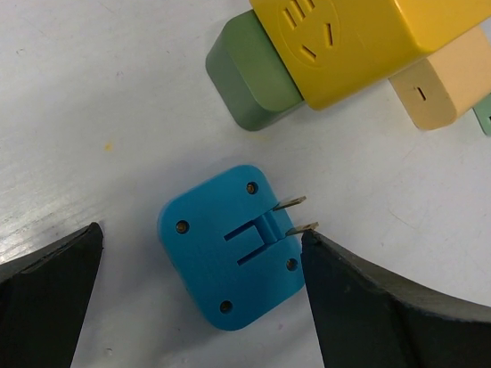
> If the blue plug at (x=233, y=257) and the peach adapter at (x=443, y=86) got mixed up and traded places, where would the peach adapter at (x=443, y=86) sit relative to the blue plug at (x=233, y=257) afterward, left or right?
Left
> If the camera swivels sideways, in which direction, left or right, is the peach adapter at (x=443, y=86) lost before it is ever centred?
Left
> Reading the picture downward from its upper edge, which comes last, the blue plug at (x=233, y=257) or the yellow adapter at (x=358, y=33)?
The blue plug
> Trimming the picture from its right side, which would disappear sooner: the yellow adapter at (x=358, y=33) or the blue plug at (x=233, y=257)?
The yellow adapter
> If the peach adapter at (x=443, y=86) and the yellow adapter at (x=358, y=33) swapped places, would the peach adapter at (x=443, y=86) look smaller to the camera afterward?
No
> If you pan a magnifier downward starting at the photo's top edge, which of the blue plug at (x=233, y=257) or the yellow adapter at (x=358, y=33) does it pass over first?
The yellow adapter
